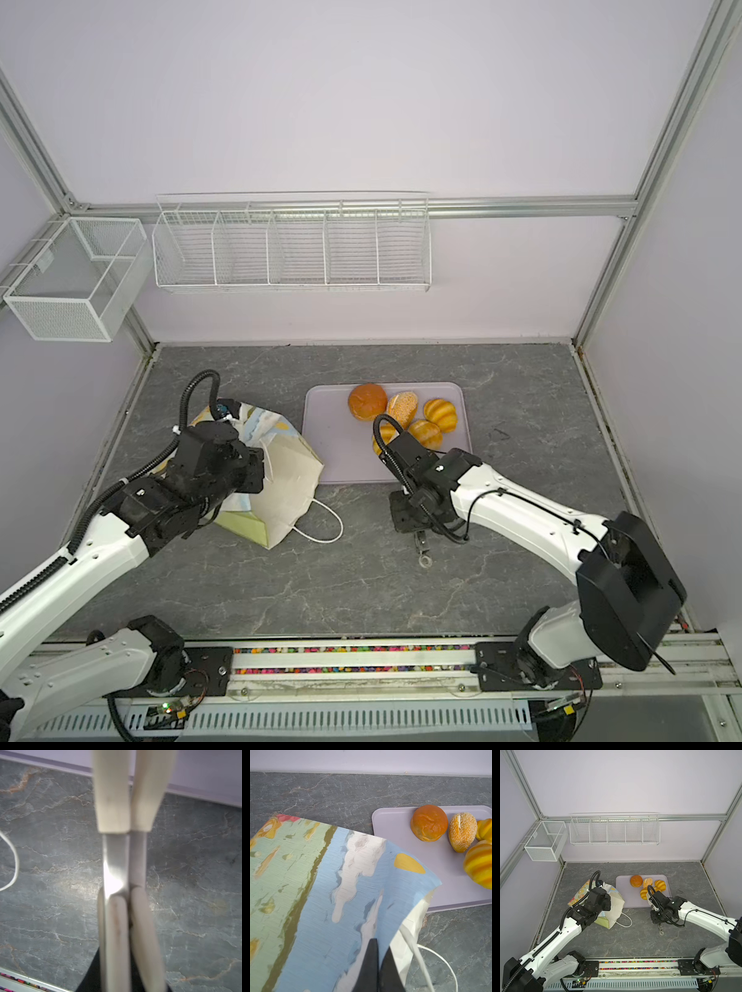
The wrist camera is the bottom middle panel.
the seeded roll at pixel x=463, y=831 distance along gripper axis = 27 cm
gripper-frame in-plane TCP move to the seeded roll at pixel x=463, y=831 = right 22 cm / up 2 cm
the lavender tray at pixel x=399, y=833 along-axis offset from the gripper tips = 30 cm
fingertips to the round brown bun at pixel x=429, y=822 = right 13 cm / up 3 cm / forward 28 cm
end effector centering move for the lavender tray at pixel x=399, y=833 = right 7 cm / up 0 cm
